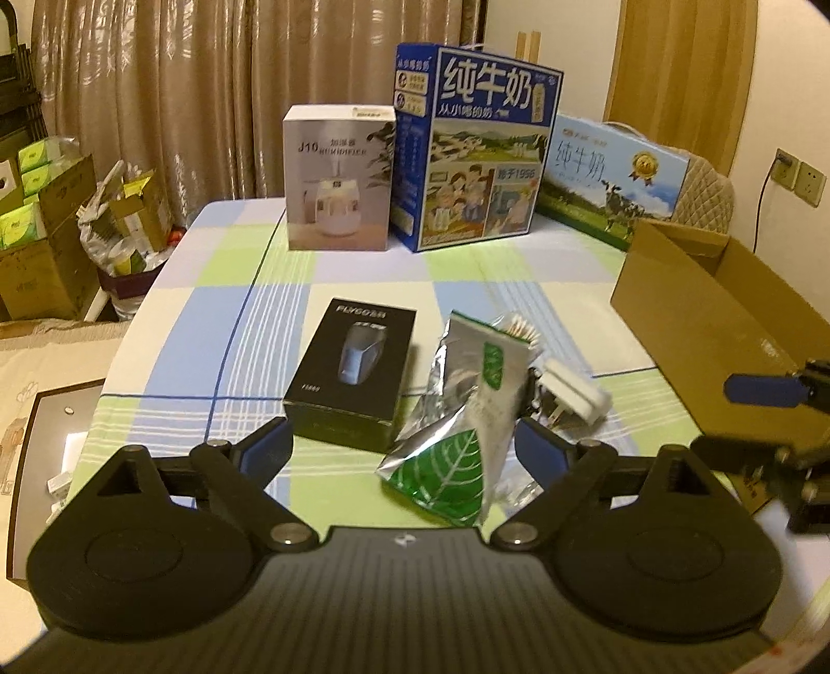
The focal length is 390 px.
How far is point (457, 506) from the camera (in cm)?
23.5
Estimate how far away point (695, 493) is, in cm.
6.5
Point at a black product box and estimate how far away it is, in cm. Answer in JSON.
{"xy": [344, 392], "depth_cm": 26.9}
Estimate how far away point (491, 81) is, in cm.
40.3
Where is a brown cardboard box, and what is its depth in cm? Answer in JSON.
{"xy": [710, 312], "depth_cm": 28.9}
